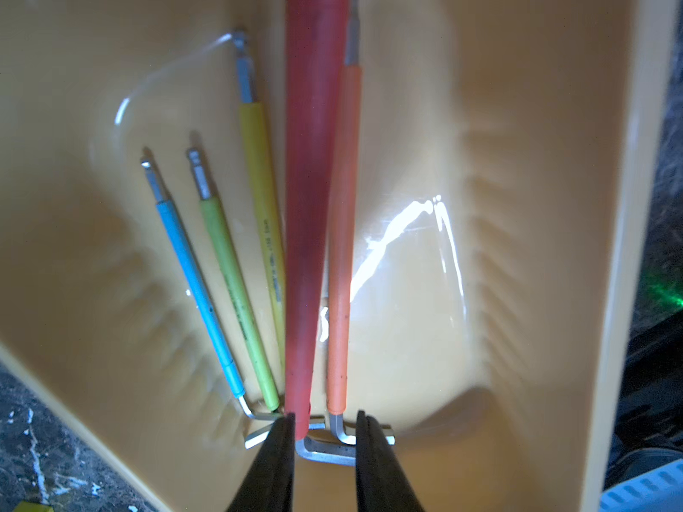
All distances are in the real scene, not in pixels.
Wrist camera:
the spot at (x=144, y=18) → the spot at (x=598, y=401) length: 17.9 cm
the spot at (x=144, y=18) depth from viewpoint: 9.2 cm
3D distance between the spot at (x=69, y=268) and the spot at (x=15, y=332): 2.4 cm
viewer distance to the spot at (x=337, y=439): 17.6 cm
